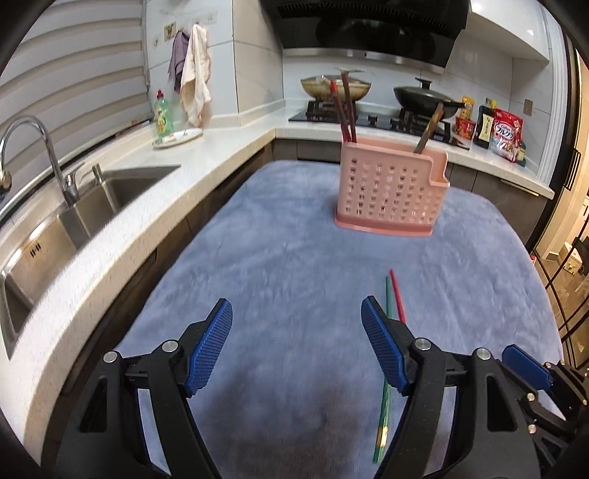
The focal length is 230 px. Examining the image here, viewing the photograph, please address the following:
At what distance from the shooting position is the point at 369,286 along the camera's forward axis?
0.284 meters

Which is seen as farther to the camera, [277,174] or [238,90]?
[238,90]

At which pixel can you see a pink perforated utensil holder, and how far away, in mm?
(390, 192), 319 mm

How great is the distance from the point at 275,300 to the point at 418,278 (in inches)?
8.02

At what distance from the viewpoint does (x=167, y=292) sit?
0.890 feet

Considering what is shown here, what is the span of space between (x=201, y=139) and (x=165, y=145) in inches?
5.19

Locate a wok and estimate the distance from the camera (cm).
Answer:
(423,98), 67.1 cm

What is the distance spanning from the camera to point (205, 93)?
25.88 inches

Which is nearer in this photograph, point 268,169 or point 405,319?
point 405,319

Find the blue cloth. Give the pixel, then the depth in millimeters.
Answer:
(302, 258), 324 millimeters

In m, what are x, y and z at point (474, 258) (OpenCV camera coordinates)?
(0.322, 0.034, 0.314)

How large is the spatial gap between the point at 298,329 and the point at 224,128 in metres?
0.806

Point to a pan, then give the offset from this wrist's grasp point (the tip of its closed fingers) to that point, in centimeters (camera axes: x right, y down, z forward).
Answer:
(360, 92), offset (27.8, -65.6, 65.5)

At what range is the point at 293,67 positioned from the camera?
3.386 ft

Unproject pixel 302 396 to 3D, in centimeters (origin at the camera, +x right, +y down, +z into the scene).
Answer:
(0.6, 15.2, 18.1)

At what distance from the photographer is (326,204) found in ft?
1.423

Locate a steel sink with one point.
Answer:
(92,206)

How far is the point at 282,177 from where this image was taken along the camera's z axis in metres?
0.527

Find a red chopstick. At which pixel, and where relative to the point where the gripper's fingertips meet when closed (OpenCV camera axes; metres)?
(398, 297), offset (0.133, 0.040, 0.135)

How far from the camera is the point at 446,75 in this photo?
80.3 centimetres

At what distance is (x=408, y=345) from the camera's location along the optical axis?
0.072m

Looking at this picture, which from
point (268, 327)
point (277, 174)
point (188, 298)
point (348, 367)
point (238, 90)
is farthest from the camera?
point (238, 90)

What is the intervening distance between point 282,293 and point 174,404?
0.234m
